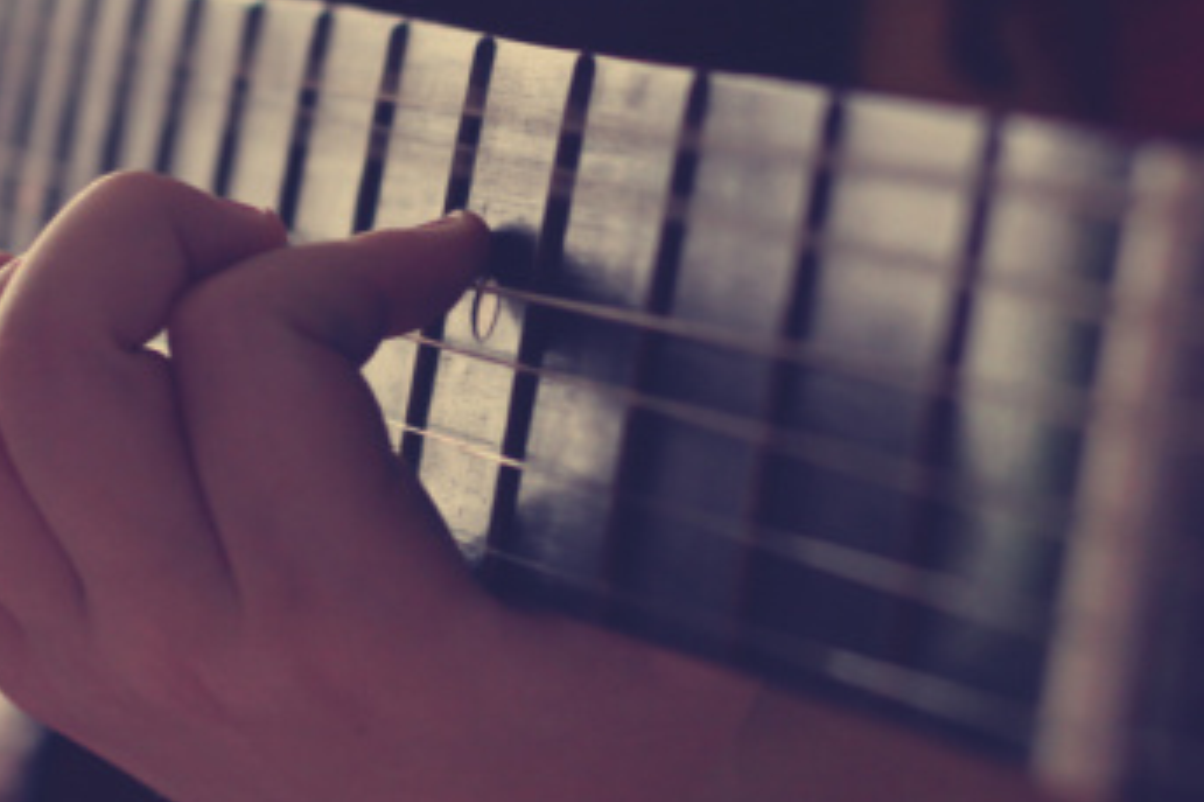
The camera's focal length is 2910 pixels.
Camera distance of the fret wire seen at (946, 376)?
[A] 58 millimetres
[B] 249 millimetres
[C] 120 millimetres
B
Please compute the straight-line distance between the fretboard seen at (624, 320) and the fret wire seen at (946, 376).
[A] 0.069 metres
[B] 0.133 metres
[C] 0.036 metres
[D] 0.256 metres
C
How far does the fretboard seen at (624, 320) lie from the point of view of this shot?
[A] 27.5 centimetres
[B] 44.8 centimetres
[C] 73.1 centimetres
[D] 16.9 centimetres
A
